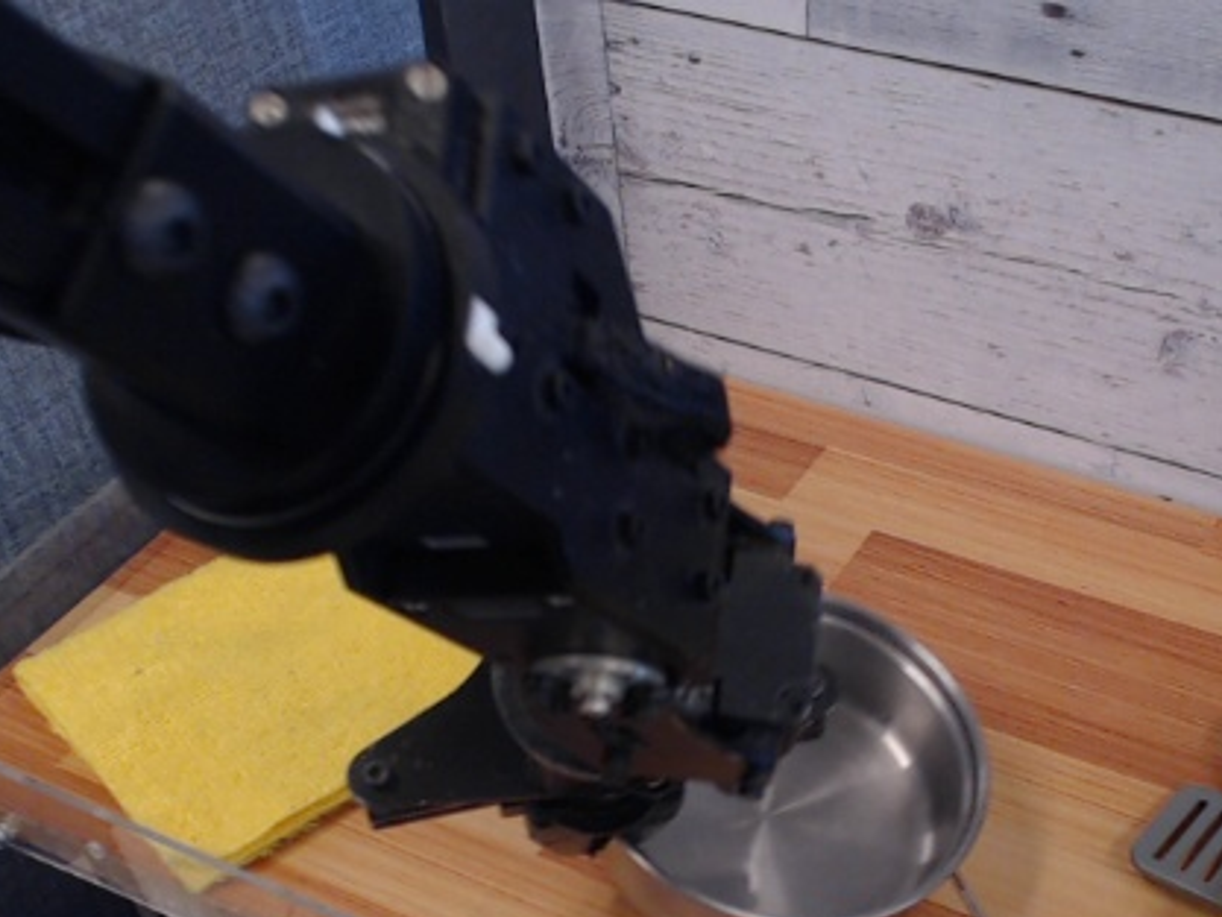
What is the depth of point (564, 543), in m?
0.22
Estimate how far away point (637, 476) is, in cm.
23.6
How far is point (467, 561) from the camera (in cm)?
23.2
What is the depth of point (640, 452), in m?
0.24
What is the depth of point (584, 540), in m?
0.22
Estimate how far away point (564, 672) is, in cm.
26.2
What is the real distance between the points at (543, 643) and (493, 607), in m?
0.01
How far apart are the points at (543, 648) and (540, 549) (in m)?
0.03
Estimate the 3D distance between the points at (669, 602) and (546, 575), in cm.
2.1
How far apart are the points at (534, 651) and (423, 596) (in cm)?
2.4
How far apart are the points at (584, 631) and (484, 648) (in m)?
0.02
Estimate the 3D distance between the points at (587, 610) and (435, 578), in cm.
2.0
